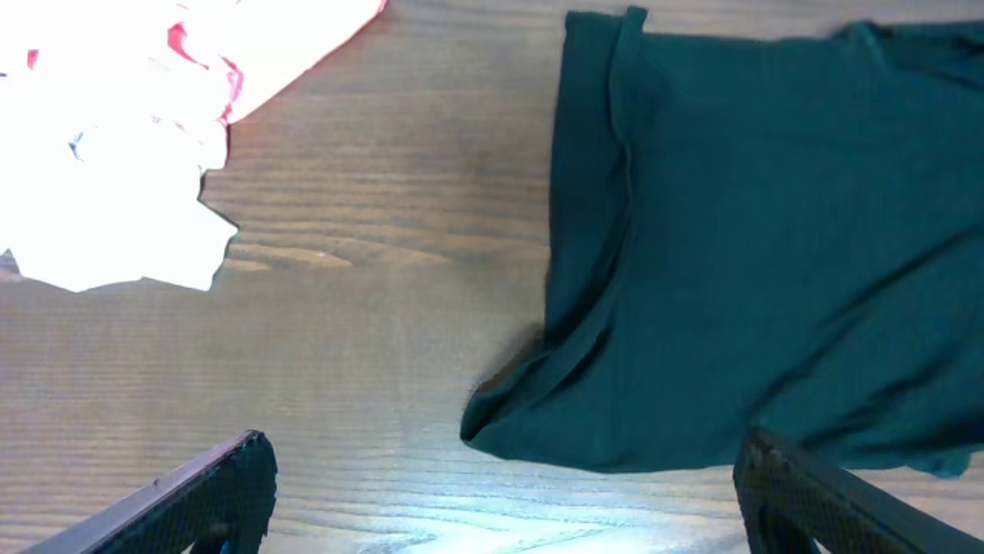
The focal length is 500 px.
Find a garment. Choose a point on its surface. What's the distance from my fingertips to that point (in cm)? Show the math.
Where the fingertips would meet: pixel (491, 455), depth ≈ 9.5 cm
Garment: pixel (766, 279), depth ≈ 34.5 cm
Forward = object depth - fingertip depth = 34.5 - 9.5 = 25.0 cm
Right of the fingertips ≈ 18.9 cm
Down from the fingertips ≈ -3.3 cm
Total distance = sqrt(forward^2 + right^2 + down^2) = sqrt(25.0^2 + 18.9^2 + (-3.3)^2) = 31.5 cm
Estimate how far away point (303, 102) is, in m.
0.394
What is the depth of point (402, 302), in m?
0.355
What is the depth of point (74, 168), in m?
0.371
